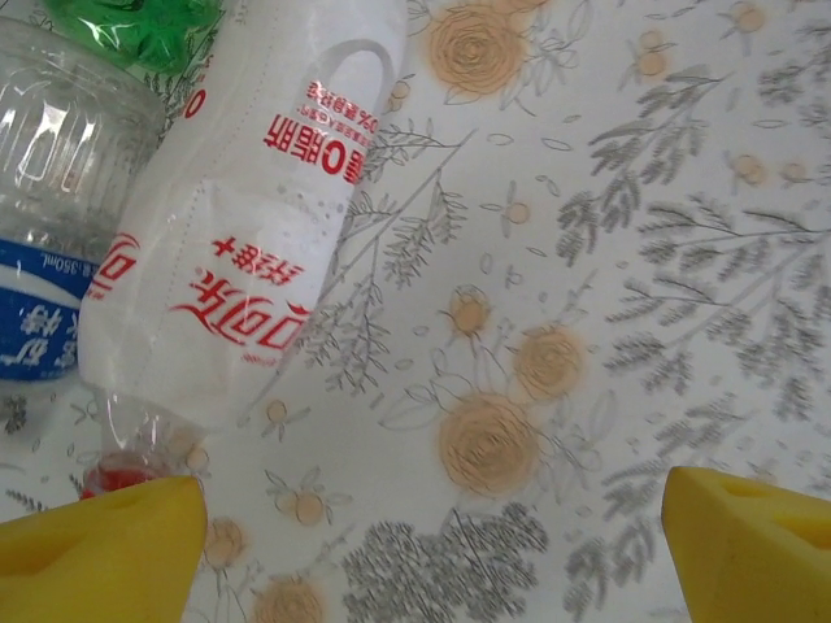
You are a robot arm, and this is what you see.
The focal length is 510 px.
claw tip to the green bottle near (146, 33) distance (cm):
21
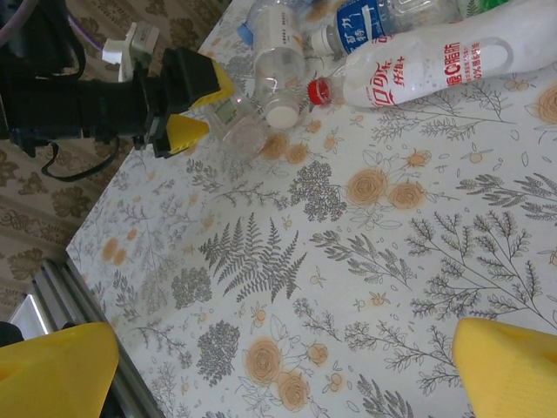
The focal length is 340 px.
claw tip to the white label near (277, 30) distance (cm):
43
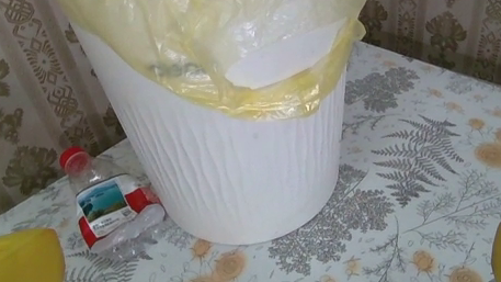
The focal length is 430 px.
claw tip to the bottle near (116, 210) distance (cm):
41
